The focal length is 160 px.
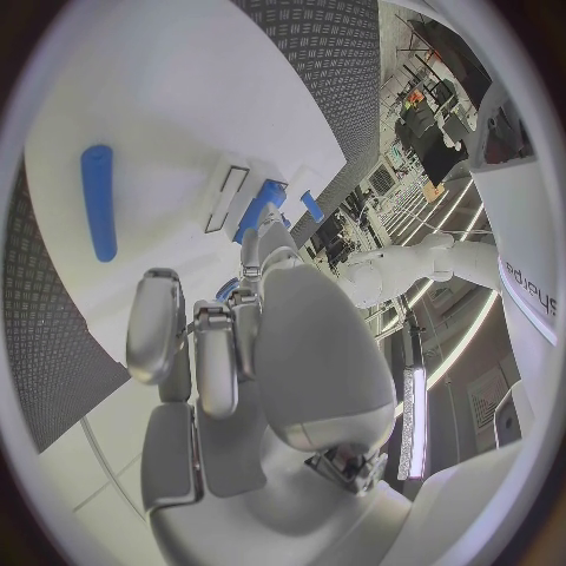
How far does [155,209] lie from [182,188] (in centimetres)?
2.1

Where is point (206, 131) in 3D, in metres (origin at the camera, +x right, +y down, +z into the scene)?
(-0.039, -0.068, 0.069)

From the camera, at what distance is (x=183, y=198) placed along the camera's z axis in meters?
0.093

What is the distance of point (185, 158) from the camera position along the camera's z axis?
7.2 cm

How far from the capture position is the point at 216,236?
160 mm

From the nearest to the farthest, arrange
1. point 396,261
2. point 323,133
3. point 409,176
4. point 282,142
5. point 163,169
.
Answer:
point 163,169, point 282,142, point 323,133, point 396,261, point 409,176

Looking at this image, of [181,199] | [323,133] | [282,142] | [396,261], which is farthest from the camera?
[396,261]

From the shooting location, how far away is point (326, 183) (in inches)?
10.68

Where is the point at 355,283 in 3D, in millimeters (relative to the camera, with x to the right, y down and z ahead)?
(180, 2, 339)

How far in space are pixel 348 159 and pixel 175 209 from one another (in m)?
0.309

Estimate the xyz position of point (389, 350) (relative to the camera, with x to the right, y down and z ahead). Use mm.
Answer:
(1656, 803, 1911)

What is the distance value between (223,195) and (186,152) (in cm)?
3.7

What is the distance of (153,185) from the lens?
6.8 centimetres

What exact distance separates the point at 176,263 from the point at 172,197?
2.74 inches

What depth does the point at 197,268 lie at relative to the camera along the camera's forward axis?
18.0 cm

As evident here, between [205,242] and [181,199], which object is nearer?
[181,199]

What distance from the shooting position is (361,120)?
0.544 ft

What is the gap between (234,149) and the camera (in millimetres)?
92

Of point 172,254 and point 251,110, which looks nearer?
point 251,110

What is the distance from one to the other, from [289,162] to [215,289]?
228 mm

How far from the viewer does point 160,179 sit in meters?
0.069

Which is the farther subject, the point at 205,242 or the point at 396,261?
the point at 396,261

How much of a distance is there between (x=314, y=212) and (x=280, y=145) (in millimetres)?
121
